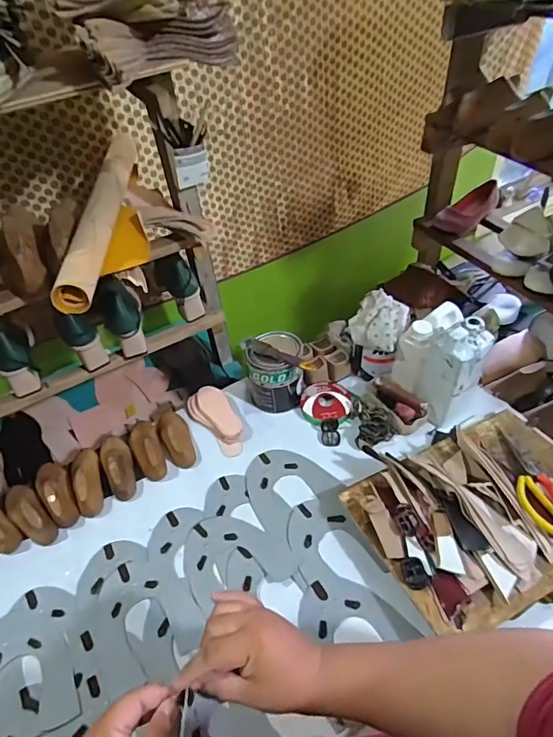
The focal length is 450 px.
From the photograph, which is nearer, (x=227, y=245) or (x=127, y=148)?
(x=127, y=148)

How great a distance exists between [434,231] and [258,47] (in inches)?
22.88

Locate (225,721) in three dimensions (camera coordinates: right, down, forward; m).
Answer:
(-0.063, 0.440, 0.566)

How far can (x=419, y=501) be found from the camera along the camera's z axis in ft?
2.235

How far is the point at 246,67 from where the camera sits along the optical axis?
3.354ft

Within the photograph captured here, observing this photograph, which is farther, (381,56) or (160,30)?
(381,56)

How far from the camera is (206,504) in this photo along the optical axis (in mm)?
776

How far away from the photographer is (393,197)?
1512 millimetres

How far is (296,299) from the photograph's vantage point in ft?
4.862

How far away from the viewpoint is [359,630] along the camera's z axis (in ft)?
2.073

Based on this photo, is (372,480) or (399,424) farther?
(399,424)

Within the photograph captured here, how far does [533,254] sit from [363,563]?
2.305ft

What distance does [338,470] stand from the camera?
0.805 metres

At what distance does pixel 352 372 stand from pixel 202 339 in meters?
0.495

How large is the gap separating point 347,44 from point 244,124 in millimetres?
325

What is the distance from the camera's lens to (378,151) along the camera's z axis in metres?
1.358

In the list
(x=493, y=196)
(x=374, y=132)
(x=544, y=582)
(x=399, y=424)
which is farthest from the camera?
(x=374, y=132)

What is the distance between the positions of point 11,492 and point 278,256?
0.951 metres

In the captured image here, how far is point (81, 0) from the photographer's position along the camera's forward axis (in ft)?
1.707

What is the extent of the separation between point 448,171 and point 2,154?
992mm

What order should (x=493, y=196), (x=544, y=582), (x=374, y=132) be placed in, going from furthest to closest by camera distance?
(x=374, y=132), (x=493, y=196), (x=544, y=582)

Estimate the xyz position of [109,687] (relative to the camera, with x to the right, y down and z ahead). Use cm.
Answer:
(-22.2, 42.4, 60.5)

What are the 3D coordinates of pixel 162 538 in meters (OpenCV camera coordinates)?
(-0.185, 0.277, 0.738)
